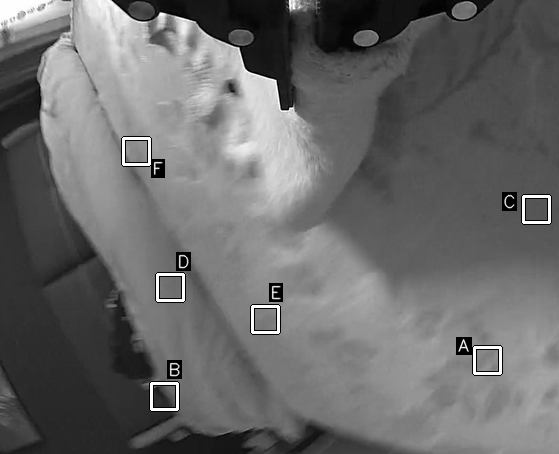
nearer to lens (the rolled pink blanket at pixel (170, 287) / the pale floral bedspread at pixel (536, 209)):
The pale floral bedspread
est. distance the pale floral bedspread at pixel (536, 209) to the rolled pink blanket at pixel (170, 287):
28.5 inches
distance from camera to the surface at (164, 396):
40.5 inches
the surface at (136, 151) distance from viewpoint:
28.2 inches
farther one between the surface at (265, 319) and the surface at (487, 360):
The surface at (265, 319)
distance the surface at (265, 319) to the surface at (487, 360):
13.8 inches
